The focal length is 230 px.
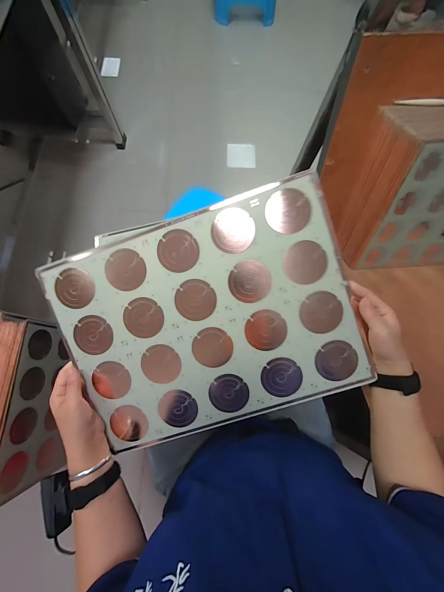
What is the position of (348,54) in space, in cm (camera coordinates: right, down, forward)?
(24.9, -47.6, 45.4)

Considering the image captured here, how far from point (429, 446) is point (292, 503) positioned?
8.47 inches

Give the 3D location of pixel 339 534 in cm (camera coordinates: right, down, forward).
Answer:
(10.6, 21.5, 20.8)

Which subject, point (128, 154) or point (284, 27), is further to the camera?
point (284, 27)

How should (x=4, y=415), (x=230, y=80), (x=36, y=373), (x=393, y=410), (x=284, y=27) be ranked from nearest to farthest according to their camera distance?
1. (x=393, y=410)
2. (x=4, y=415)
3. (x=36, y=373)
4. (x=284, y=27)
5. (x=230, y=80)

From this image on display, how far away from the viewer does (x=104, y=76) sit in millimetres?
1401

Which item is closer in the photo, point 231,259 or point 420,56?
point 231,259

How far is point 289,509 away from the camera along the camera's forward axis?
237 mm

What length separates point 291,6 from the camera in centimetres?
124.9

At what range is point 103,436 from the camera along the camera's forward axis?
1.213 ft

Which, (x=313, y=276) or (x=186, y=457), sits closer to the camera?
(x=313, y=276)

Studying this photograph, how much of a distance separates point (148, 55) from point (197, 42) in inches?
13.45

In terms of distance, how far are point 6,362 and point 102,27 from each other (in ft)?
6.73

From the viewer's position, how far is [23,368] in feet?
1.51

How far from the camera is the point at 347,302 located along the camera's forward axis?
1.140 feet

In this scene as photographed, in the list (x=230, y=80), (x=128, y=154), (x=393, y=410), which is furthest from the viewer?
(x=230, y=80)

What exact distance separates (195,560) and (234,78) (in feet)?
7.08

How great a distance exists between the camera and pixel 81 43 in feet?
2.52

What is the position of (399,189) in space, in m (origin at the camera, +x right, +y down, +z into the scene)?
(0.387, -0.233, 0.504)

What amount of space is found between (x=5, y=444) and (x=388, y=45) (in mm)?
1007

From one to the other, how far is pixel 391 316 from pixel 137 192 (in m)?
1.23

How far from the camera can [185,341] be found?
14.34 inches

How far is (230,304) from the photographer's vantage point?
14.05 inches
